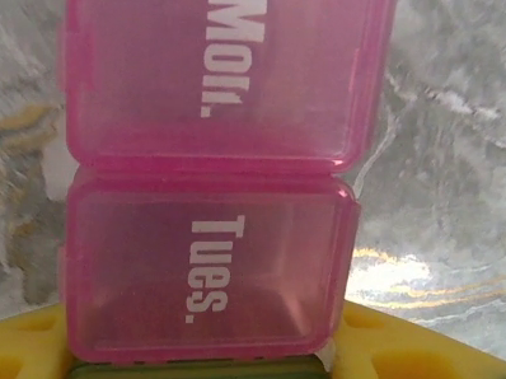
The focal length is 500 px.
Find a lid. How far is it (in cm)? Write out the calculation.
Pixel: (219, 54)
Edges: (63, 44), (383, 67)
Size in pixels = √((383 - 63)² + (67 - 44)²) = 321 px
True size ≈ 3.9 cm
Distance = focal length · true size / size in pixels = 500 · 3.9 / 321 = 6.1 cm
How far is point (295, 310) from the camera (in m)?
0.069
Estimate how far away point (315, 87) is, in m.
0.061
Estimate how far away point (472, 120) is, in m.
0.107
